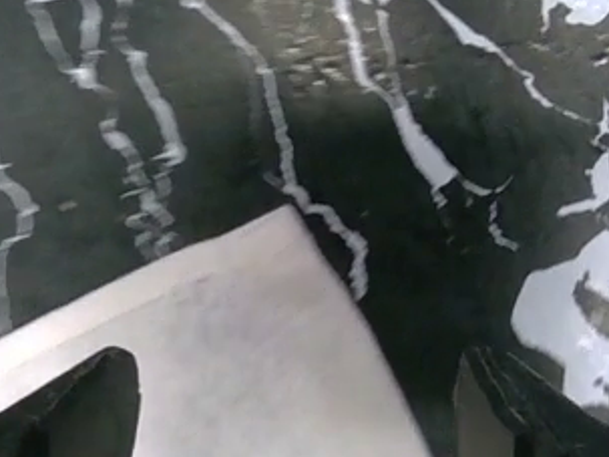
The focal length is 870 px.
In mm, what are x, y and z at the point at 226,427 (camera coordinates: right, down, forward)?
(-16, 42, 182)

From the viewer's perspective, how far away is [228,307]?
0.17 metres

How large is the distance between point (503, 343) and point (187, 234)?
0.07 m

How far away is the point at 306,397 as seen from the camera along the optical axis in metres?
0.18

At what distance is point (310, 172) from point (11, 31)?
62 millimetres

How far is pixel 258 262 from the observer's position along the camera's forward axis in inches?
6.74

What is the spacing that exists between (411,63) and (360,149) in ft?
0.06

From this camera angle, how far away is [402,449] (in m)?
0.18

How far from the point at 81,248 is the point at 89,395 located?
0.06 m

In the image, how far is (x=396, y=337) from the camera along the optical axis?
0.561ft

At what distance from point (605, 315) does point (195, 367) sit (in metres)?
0.08

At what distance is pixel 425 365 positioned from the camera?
17.2 centimetres

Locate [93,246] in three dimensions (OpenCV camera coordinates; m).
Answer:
(-0.042, 0.004, 0.176)

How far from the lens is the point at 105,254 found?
0.18 metres

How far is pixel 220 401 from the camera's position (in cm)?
18.1

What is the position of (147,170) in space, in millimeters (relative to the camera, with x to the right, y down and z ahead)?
(-30, -11, 169)

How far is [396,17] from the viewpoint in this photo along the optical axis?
0.507 ft

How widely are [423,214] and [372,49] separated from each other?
32mm
